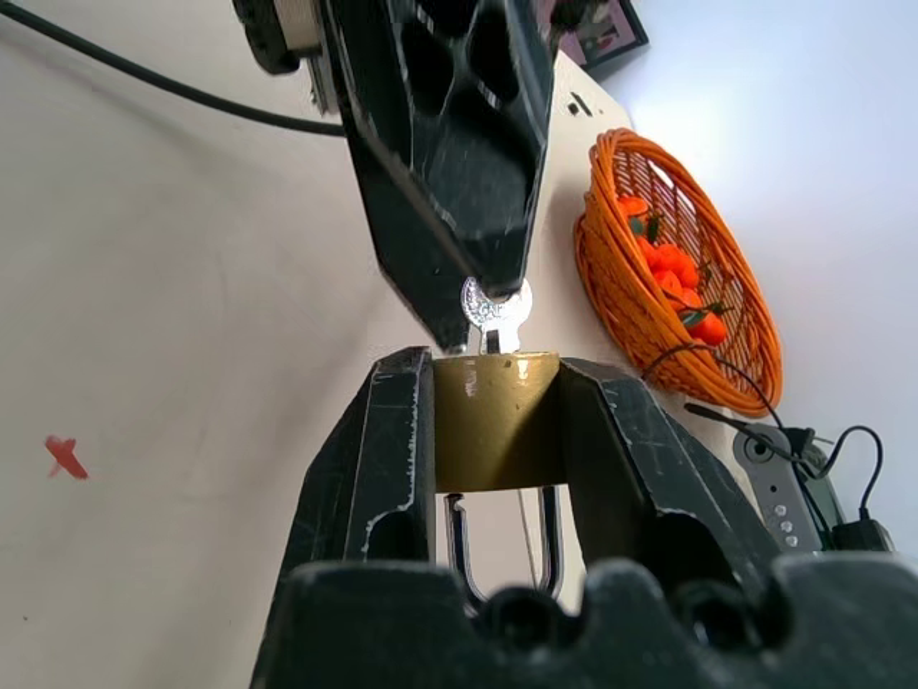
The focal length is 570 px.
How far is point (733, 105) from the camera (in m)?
0.683
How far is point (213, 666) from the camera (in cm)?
17.9
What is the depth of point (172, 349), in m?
0.210
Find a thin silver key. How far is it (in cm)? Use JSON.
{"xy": [498, 319], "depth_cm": 10.1}
